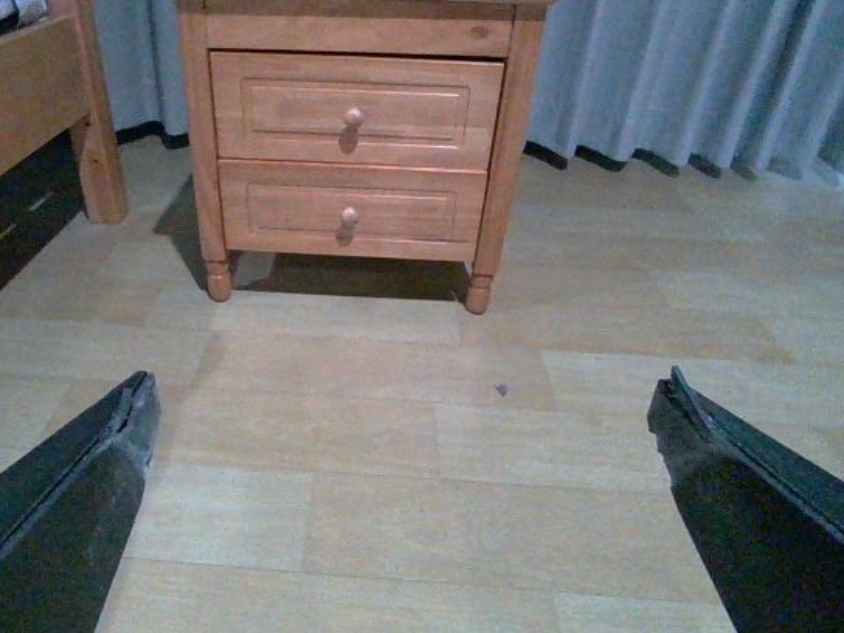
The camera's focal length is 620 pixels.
Input: Robot gripper fingers open to 6 cm: is the drawer at (283,106) too wide to fit between them? (Y/N)
Output: Y.
Input: The location of the drawer at (283,106): how do I move the nightstand at (359,89) there, using the camera's left/right, up/down and forward/back?
Output: Left by 9.8 cm / down by 1.8 cm / forward by 1.3 cm.
